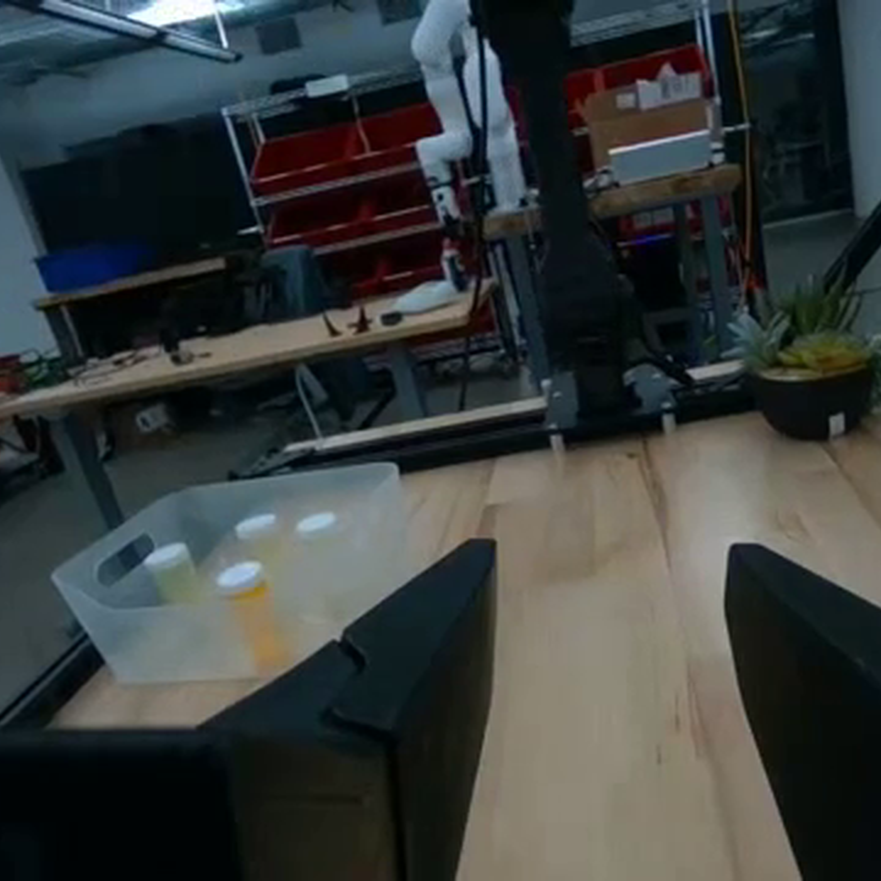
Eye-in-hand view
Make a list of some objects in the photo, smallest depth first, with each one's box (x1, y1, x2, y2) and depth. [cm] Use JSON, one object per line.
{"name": "clear plastic bin", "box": [51, 465, 411, 683], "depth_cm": 48.7}
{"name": "cardboard box", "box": [582, 78, 717, 169], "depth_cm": 241.6}
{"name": "red storage bin", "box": [355, 103, 443, 174], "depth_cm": 403.1}
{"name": "red storage bin", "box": [252, 125, 360, 196], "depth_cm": 406.4}

